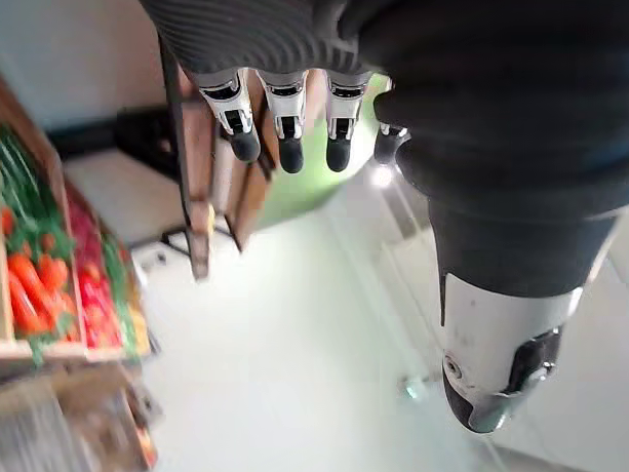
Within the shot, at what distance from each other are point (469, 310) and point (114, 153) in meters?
1.302

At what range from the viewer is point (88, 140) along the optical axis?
104.5 centimetres

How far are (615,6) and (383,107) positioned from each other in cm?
3.9

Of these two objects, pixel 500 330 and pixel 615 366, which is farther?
pixel 615 366

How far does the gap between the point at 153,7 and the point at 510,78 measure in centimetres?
9.0

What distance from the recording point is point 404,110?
0.213 feet

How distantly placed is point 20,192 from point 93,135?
1.558 feet

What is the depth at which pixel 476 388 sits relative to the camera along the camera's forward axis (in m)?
0.099

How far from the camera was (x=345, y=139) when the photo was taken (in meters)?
0.174

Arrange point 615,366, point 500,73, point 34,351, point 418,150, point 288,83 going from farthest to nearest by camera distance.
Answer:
point 615,366
point 34,351
point 288,83
point 418,150
point 500,73

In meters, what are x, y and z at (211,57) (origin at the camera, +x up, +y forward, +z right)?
(0.054, 0.097, -0.031)

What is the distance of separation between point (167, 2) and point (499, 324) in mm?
121

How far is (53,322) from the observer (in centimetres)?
62.9

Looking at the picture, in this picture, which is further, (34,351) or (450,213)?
(34,351)

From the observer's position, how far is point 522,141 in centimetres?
5.3

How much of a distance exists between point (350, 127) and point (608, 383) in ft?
6.030

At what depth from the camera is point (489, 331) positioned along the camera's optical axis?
0.279 ft

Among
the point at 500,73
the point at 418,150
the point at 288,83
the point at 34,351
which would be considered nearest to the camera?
the point at 500,73

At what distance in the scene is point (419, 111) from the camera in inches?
2.43

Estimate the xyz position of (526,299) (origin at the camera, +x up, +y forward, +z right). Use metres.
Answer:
(-0.015, 0.074, 0.052)

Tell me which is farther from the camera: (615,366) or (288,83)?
(615,366)

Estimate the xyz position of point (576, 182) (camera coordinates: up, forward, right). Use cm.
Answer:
(0.9, 5.3, 4.5)

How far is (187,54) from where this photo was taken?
0.329ft
